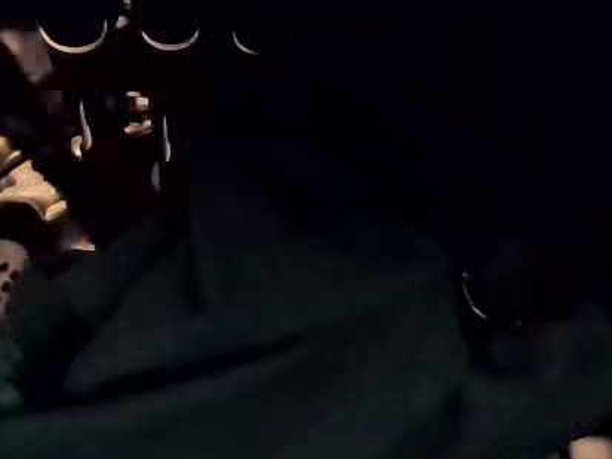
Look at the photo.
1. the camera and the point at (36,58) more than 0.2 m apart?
nope
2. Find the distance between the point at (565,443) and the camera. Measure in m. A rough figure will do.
0.10 m
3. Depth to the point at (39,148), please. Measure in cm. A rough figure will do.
10 cm
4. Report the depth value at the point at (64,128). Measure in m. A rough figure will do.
0.10 m
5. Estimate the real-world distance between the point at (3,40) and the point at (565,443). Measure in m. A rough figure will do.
0.14 m
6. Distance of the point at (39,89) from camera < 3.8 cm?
nope
